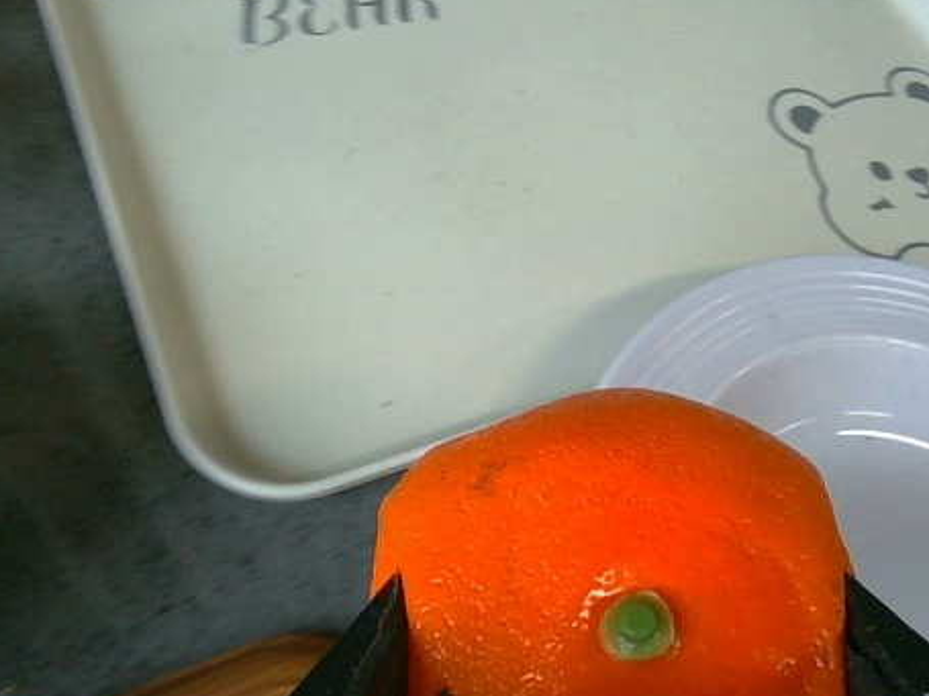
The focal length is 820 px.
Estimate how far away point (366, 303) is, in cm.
25.2
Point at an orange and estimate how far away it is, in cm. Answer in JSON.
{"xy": [605, 527], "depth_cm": 8.9}
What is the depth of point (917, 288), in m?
0.26
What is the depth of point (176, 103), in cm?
27.6
